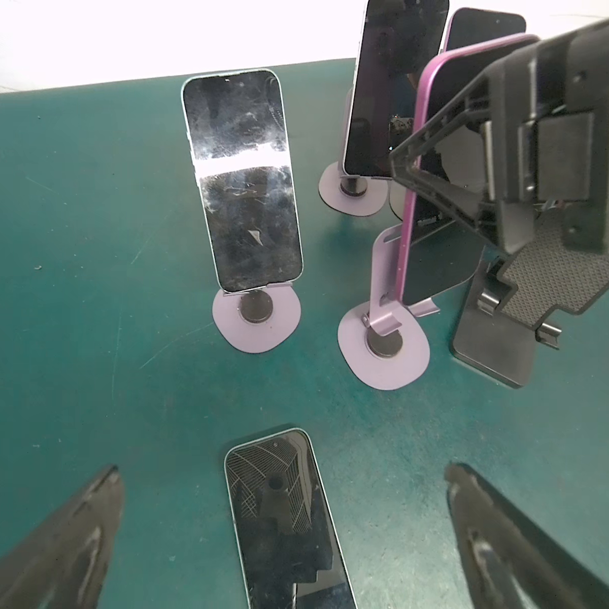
Question: A list of the two items meant to run from right to left was accidentally written left to right. Which item heads that mistaken list, the pink-edged phone at pixel (410,221) or the flat phone at pixel (287,527)? Format: JSON
Answer: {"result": "the flat phone"}

Question: From the wrist camera's view, on which side of the gripper, right or left, could another object sit while sharing the pink-edged phone at pixel (410,221)'s side? Format: JSON
Answer: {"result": "right"}

Question: Would pulling the empty black stand at pixel (540,295) to the right bring it closer to the centre of the photo? Format: JSON
Answer: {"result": "no"}

Question: When the empty black stand at pixel (540,295) is dragged toward the photo's centre, which side of it leads, left or right? Format: JSON
Answer: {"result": "left"}

